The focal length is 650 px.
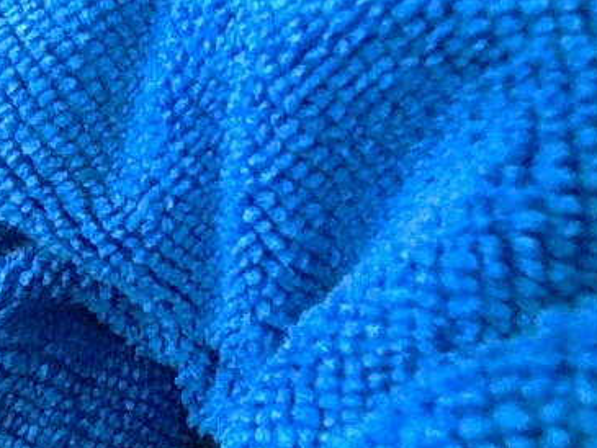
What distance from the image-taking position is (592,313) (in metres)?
0.072

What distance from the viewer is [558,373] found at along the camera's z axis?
69 millimetres

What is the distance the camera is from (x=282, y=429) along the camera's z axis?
6.1 centimetres

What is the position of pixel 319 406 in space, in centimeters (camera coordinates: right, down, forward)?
(0.2, 1.7, 6.0)

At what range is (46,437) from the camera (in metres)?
0.057

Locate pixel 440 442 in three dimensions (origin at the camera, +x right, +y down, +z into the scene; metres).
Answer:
(0.012, 0.018, 0.056)

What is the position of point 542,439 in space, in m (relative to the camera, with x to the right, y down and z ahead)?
(0.024, 0.021, 0.067)

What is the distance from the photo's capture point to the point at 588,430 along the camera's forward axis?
6.5cm

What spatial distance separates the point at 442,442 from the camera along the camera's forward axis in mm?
56

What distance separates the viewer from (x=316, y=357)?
63mm

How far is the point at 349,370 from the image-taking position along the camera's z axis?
0.201 feet

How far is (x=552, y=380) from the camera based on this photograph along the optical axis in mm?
69
